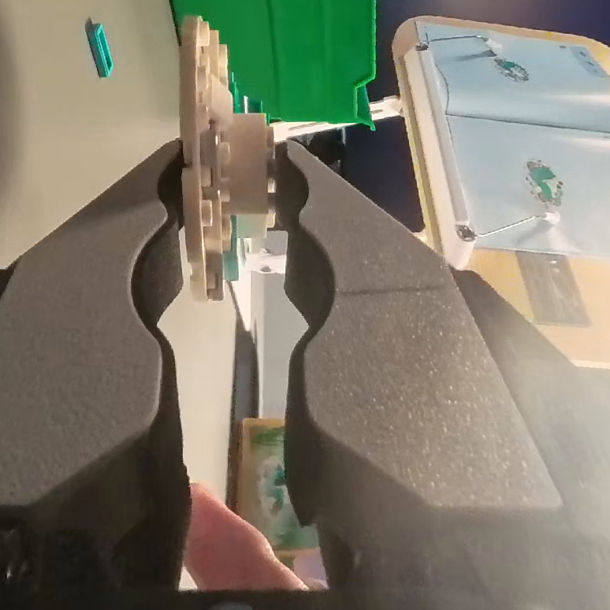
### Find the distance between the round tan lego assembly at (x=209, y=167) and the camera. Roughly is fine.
0.12 meters

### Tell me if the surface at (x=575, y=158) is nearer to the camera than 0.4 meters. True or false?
False

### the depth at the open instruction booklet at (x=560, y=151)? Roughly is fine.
0.53 meters

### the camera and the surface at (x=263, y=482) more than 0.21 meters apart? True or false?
True

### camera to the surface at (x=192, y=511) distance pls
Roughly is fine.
0.14 meters

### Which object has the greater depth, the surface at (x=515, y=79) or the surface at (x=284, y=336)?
The surface at (x=284, y=336)

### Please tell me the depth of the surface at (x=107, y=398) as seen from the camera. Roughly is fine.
0.08 meters

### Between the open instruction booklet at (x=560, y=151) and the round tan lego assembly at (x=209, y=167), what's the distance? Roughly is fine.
0.48 meters

